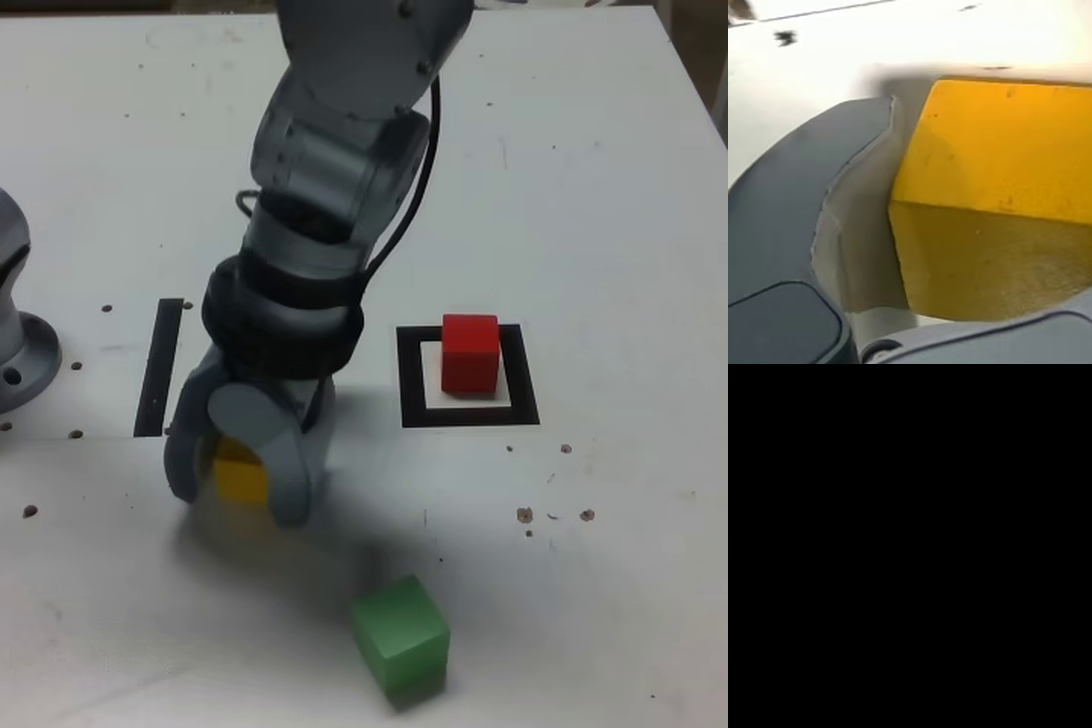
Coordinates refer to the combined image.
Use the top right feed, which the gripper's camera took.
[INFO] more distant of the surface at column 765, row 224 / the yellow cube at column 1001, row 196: yellow cube at column 1001, row 196
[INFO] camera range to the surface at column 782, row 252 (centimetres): 8.3
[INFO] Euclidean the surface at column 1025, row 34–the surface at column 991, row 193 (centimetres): 3.9
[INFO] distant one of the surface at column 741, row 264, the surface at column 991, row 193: surface at column 991, row 193
